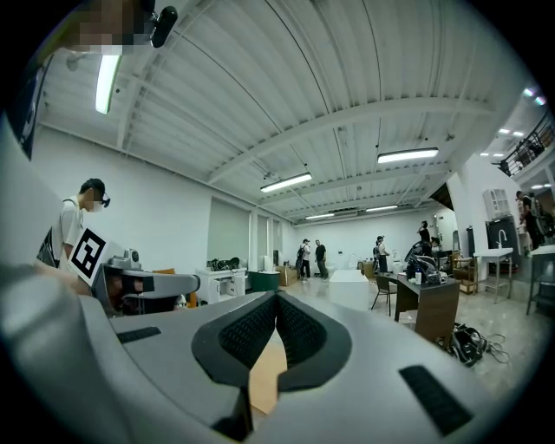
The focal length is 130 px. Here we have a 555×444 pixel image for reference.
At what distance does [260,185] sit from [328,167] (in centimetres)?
171.3

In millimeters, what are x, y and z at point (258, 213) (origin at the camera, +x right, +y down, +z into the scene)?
(-656, -420, 4549)

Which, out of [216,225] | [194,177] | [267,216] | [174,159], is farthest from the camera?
[267,216]

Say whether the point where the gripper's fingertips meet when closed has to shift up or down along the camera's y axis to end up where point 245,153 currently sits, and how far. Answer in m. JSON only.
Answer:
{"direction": "up", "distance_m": 1.298}

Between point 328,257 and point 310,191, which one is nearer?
point 310,191

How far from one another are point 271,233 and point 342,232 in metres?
2.904

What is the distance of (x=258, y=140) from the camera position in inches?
73.84

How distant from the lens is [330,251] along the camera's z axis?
5274 millimetres

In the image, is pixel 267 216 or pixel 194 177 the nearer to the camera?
pixel 194 177

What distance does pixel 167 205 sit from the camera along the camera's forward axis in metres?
2.055

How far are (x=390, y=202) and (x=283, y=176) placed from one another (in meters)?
3.960

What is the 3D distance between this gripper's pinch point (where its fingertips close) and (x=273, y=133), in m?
2.191

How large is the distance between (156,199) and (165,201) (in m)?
0.170

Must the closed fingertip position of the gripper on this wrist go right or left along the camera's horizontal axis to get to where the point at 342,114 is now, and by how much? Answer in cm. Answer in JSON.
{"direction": "right", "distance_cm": 82.8}

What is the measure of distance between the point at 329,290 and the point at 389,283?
43.72 inches

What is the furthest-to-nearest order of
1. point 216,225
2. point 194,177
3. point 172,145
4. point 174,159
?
point 216,225 > point 194,177 > point 174,159 > point 172,145

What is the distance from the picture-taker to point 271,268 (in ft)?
15.454

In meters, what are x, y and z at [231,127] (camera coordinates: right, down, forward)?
(-0.660, -1.421, 1.577)

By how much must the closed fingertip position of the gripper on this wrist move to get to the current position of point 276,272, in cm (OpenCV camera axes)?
(-3.1, 137.2, 371.2)

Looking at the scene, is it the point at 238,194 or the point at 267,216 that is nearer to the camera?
the point at 238,194

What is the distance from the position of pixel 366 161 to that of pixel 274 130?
199.0 cm

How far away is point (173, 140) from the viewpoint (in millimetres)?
1549

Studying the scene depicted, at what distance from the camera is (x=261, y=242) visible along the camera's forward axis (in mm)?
4630

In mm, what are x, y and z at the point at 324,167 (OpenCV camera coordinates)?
(1022, -1253, 2594)

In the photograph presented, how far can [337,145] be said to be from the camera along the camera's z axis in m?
1.924

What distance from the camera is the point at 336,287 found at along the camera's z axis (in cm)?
224.3

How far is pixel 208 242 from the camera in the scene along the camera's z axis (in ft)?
9.451
